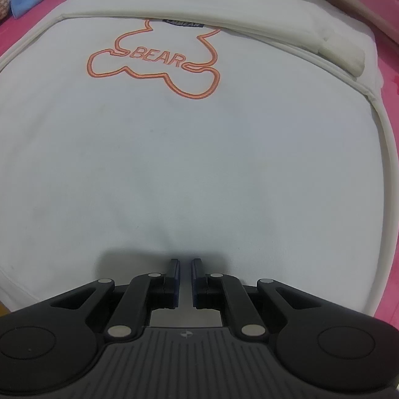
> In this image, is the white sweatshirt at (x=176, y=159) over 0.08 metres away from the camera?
yes
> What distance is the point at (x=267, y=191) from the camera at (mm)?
approx. 170 millimetres
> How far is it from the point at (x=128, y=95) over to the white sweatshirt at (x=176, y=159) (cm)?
approx. 7.8 centimetres
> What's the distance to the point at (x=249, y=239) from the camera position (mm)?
approx. 160 millimetres
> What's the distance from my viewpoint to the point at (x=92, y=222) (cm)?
approx. 15.6 centimetres
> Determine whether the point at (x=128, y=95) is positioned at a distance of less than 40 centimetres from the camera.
yes
